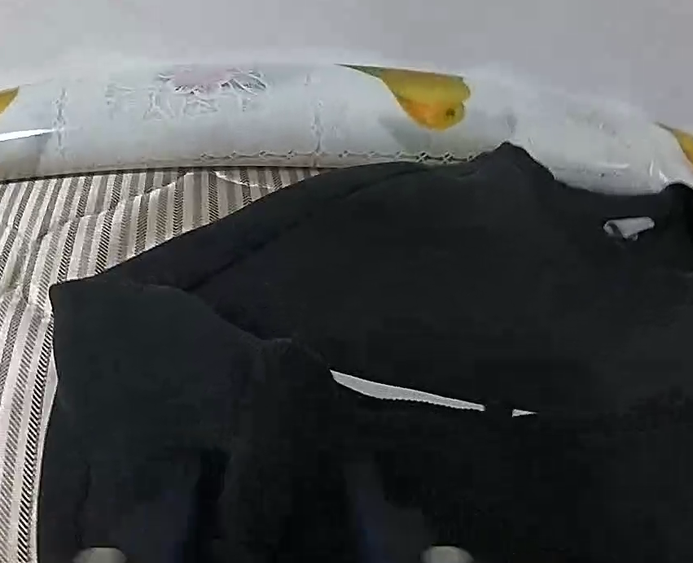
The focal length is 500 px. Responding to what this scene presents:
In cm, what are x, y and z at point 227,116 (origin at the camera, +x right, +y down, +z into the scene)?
(-5.3, -7.8, 22.2)

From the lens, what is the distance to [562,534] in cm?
12.5

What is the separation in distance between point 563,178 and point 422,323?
0.550 feet

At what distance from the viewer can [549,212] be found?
8.57 inches

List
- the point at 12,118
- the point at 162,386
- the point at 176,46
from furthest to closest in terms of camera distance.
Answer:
the point at 176,46 → the point at 12,118 → the point at 162,386

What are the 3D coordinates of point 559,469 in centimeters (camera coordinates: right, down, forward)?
(6.8, 5.6, 13.9)

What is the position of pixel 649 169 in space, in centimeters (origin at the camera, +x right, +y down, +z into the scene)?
(21.3, -8.2, 29.7)

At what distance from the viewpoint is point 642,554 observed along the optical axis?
12.2cm

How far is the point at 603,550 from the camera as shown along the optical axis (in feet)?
0.404

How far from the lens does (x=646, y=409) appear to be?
0.162 metres

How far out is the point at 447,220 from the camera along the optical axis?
19.8 centimetres

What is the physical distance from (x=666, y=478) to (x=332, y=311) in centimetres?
13.5

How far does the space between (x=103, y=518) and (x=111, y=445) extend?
0.019 meters

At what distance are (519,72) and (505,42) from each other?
0.92 inches

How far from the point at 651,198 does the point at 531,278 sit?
0.160 m

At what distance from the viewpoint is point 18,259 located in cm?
17.8

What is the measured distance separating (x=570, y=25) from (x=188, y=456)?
333mm

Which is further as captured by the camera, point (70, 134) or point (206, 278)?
point (70, 134)

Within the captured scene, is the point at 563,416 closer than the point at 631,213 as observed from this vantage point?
Yes

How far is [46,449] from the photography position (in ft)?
0.368

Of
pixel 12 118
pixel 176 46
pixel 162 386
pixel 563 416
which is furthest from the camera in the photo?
pixel 176 46

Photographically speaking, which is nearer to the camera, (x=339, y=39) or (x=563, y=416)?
(x=563, y=416)

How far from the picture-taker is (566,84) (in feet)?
1.008
